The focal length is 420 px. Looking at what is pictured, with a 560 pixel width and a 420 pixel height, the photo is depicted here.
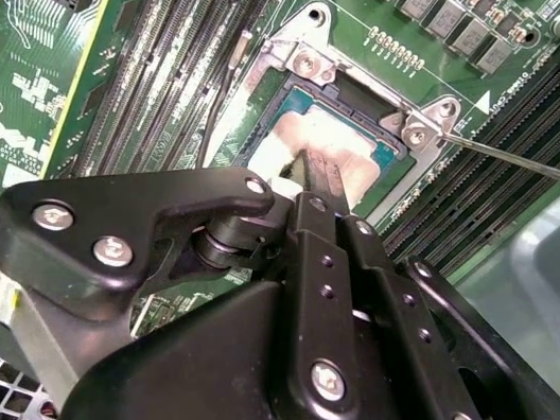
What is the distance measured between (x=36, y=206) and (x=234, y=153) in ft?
0.304

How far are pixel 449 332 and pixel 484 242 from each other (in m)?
0.083

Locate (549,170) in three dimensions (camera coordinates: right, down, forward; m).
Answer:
(0.070, -0.010, 0.107)

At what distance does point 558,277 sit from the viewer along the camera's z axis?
0.156 meters

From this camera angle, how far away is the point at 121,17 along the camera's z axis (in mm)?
118

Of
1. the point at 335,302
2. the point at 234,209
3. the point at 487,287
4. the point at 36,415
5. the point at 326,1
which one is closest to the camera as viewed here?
the point at 335,302

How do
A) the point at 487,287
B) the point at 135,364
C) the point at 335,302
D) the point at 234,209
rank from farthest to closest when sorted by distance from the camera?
the point at 487,287 → the point at 234,209 → the point at 335,302 → the point at 135,364

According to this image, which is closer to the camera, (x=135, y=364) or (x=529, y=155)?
(x=135, y=364)

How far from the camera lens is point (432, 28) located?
0.129 meters

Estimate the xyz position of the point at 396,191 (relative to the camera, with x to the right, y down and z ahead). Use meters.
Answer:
(0.046, -0.007, 0.167)

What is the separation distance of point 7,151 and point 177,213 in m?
0.113

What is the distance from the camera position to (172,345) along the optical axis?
0.065 metres

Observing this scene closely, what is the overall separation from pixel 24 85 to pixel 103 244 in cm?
11.0

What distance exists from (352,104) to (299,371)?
108 millimetres

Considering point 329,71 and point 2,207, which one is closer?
point 2,207

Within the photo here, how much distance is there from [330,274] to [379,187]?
0.083 m

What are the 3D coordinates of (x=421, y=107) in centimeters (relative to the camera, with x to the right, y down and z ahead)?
(5.0, -3.6, 14.9)

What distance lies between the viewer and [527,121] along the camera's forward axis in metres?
0.150

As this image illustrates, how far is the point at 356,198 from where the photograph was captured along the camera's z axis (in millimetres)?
161

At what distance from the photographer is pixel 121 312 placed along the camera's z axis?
73mm

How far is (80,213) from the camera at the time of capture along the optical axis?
7.6 centimetres

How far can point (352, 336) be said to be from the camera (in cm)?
7.6
